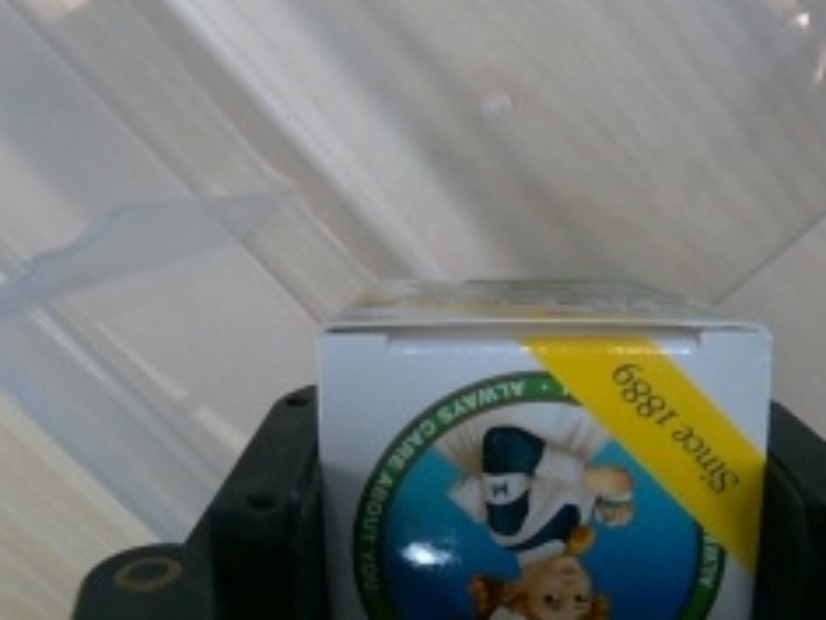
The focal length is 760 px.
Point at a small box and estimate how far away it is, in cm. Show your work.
Location: (544, 408)
Edge pixels: (327, 502), (757, 502)
Size in the image = 757 - 327 = 430 px
True size ≈ 4.3 cm
Depth = focal length * true size / size in the image = 760 * 4.3 / 430 = 7.6 cm
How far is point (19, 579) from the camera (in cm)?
21.8
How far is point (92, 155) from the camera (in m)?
0.18
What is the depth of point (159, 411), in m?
0.20
